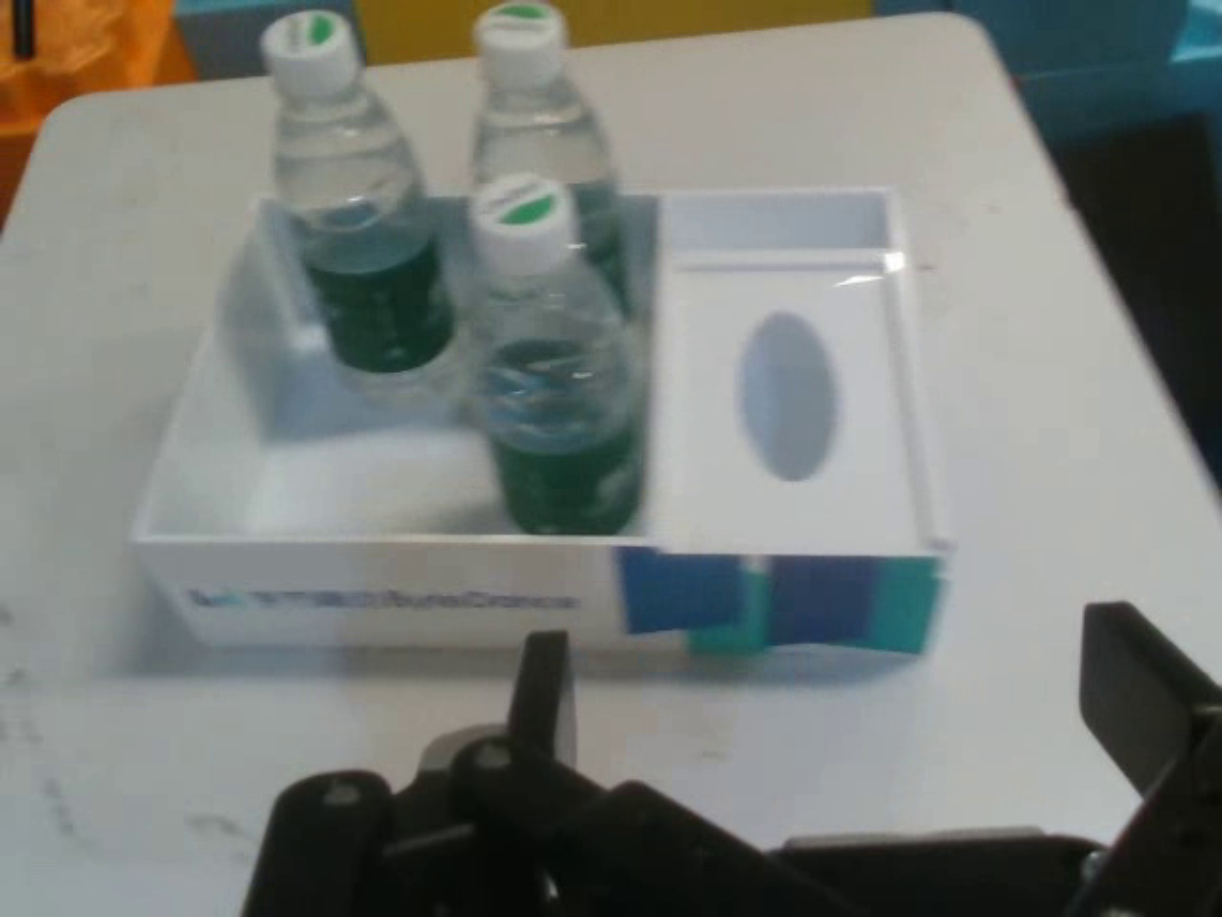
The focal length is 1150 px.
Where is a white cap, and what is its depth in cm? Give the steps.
Pixel: (312, 58)
Edge pixels: (266, 68), (356, 43)
Span in pixels = √((356 - 266)² + (68 - 43)²) = 93 px
True span ≈ 3.4 cm
Distance = focal length × true span / span in pixels = 1150 × 3.4 / 93 = 42.0 cm
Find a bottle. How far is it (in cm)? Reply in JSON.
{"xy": [554, 342], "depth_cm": 39.2}
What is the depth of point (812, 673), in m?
0.465
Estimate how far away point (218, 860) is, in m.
0.431
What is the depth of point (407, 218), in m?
0.481
